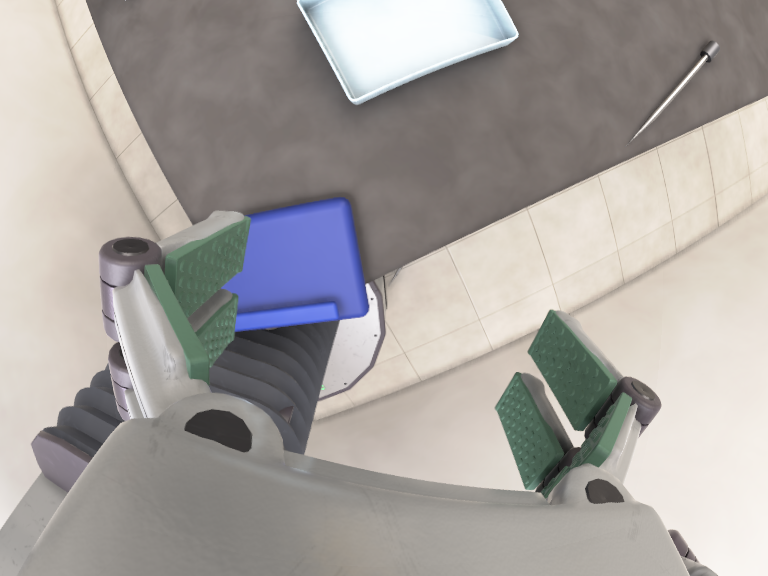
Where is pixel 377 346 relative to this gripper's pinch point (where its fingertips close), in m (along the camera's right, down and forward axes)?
(-0.020, 0.151, 0.860)

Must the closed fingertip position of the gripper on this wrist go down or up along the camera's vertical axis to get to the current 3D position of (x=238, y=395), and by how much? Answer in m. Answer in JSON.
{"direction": "down", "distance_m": 0.113}

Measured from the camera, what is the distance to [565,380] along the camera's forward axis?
10.3cm

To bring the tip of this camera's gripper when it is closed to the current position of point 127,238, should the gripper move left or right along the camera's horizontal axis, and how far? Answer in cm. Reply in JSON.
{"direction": "left", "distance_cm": 6.3}

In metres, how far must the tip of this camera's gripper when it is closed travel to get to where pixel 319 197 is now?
0.250

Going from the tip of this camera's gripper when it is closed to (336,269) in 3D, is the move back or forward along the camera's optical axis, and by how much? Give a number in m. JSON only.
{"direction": "forward", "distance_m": 0.224}

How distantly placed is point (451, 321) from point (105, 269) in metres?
1.228

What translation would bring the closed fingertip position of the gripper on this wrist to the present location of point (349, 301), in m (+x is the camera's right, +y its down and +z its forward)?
(-0.037, 0.000, 0.237)

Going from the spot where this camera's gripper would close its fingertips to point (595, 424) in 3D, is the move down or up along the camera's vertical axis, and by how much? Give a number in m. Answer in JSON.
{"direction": "down", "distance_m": 0.027}

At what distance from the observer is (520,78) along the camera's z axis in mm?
292

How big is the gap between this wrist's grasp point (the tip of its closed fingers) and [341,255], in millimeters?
227

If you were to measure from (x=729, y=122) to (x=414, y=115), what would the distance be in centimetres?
162.9

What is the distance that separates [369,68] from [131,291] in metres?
0.314

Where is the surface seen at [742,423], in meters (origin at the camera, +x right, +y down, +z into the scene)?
(0.850, 0.321, 0.486)

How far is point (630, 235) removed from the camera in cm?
109.6

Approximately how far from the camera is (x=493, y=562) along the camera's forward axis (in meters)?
0.028

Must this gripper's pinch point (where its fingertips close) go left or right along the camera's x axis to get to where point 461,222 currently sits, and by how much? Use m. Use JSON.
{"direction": "right", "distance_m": 0.078}

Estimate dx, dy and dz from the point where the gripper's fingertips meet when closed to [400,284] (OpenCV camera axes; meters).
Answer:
(0.054, -0.026, 1.064)

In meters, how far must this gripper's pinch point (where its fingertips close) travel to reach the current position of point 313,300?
0.249

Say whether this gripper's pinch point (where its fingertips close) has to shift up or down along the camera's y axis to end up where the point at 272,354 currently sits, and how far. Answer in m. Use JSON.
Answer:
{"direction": "down", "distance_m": 0.081}
